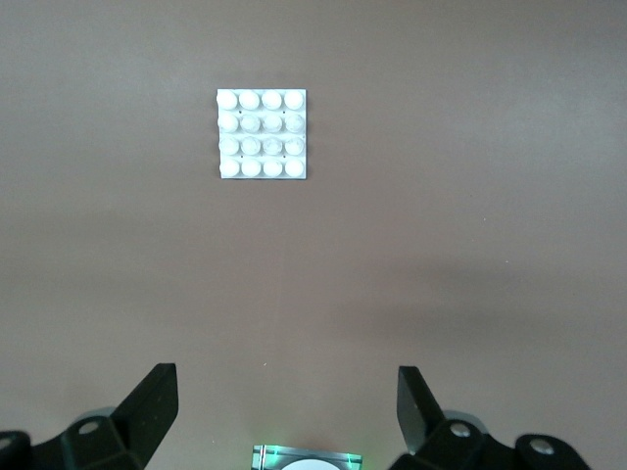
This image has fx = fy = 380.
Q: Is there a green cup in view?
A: No.
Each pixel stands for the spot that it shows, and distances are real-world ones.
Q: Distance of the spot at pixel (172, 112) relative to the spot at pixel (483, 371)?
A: Around 645mm.
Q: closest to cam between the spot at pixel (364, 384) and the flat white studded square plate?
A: The flat white studded square plate.
